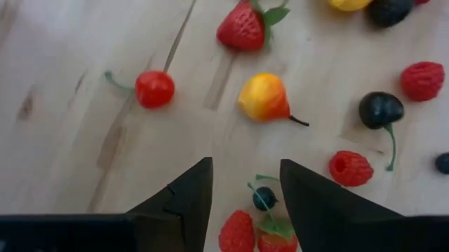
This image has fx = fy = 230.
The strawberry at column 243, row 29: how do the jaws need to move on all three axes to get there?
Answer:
Left by 0.0 centimeters, then up by 6.5 centimeters, then forward by 5.6 centimeters.
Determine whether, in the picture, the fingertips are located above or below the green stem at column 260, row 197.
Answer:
Above.
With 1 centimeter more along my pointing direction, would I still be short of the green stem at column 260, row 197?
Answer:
Yes.
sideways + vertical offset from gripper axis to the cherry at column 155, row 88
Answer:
Left by 5.4 centimeters, then up by 3.1 centimeters.
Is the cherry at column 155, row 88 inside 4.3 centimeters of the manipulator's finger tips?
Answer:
No.
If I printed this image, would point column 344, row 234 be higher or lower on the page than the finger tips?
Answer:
Lower.
